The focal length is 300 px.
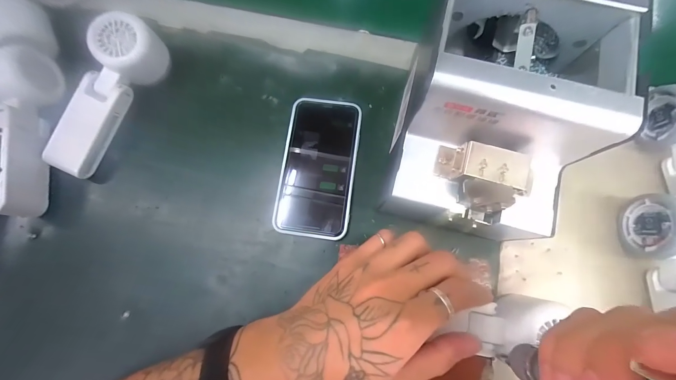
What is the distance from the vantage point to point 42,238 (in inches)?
11.48

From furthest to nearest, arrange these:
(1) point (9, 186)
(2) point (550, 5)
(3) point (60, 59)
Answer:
(3) point (60, 59) > (1) point (9, 186) > (2) point (550, 5)

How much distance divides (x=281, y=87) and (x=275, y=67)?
0.024m

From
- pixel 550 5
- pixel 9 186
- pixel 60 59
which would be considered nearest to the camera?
pixel 550 5

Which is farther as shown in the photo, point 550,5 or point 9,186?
point 9,186

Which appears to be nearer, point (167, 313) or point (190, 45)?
point (167, 313)

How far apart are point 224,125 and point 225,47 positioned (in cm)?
9.3

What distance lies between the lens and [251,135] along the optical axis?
324 millimetres

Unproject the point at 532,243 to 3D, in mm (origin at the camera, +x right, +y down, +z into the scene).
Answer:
(194, 53, 301)

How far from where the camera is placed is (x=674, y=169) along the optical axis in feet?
0.978

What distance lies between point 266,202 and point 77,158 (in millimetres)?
182

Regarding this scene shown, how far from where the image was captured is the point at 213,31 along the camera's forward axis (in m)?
0.347

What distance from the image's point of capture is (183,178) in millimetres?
306

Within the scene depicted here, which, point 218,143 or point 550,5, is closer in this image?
point 550,5

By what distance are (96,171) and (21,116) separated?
0.254 feet

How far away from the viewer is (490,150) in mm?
212

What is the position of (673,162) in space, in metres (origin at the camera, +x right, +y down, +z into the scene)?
(0.332, -0.027, 0.299)

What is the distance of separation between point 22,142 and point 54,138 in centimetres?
2.3

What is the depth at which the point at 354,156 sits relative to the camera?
312 mm

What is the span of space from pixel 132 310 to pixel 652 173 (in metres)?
0.537

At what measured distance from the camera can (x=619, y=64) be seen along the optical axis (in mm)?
191

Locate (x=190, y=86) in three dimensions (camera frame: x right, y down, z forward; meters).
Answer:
(-0.160, -0.112, 0.328)

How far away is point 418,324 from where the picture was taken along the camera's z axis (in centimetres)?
18.5
